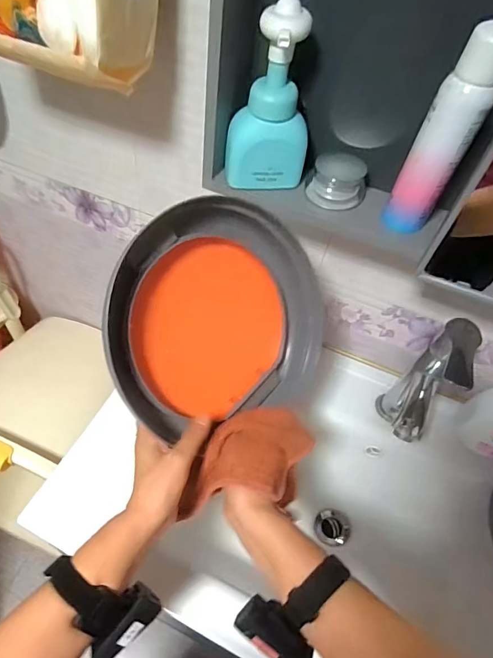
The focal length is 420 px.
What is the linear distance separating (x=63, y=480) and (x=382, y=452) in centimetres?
49.7

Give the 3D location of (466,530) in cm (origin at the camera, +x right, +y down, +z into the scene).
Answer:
(30.5, 28.8, 58.1)

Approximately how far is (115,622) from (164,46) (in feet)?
1.97

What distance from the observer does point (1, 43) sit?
41.1cm

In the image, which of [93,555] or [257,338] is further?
[257,338]

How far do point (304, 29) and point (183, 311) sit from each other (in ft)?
0.85

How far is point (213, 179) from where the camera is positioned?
0.50 meters

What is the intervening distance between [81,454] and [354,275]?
0.46m

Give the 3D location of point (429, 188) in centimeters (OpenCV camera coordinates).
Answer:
(16.6, -12.2, 44.2)

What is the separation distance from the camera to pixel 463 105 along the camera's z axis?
0.39 meters

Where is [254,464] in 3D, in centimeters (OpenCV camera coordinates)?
(0.6, 13.2, 38.3)

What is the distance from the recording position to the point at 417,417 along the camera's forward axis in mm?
529

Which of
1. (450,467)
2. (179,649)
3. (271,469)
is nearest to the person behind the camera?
(271,469)

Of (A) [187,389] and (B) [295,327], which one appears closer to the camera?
(A) [187,389]

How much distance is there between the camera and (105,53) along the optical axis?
400 millimetres

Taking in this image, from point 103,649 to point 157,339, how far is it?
286 millimetres

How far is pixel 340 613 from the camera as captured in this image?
29.8 cm

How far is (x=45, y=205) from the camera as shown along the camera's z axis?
75.6 centimetres

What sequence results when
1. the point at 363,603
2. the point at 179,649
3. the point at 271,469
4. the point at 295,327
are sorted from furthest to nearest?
the point at 179,649
the point at 295,327
the point at 271,469
the point at 363,603

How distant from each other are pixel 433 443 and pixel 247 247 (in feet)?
1.40

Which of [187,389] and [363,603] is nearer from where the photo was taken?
[363,603]

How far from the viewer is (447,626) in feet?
1.76

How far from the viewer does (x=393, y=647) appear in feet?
0.91
